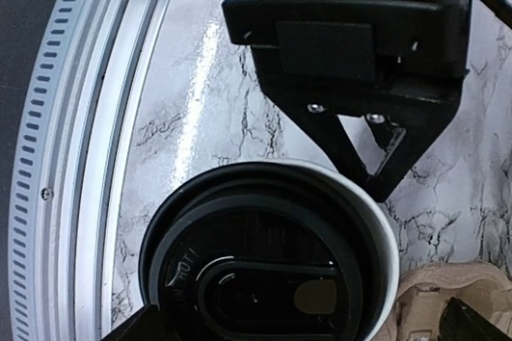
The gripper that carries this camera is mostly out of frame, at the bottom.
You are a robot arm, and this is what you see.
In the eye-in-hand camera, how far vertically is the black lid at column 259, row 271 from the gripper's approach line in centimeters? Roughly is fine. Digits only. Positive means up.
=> 1
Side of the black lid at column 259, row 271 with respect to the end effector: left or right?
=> left
